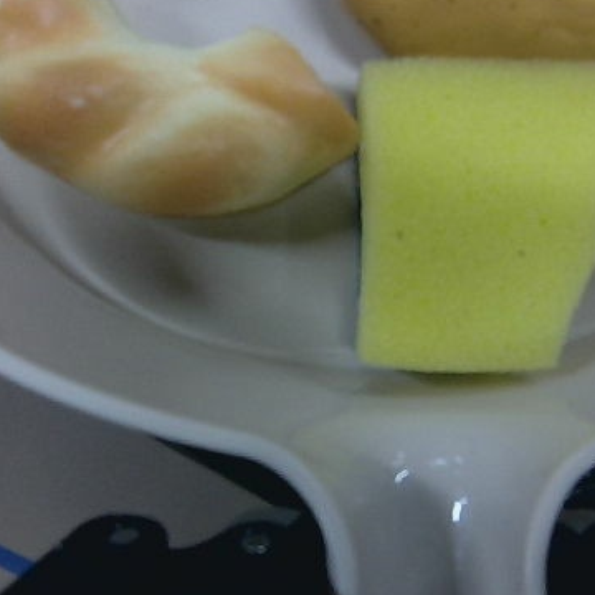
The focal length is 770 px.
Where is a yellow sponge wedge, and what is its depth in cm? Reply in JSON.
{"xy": [490, 209], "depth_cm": 14.2}
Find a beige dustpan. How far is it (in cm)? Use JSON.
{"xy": [60, 344], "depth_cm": 13.9}
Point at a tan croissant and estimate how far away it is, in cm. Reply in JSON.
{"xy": [124, 95], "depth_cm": 14.4}
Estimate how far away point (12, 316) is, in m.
0.139
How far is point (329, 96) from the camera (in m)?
0.153
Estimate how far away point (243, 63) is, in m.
0.148
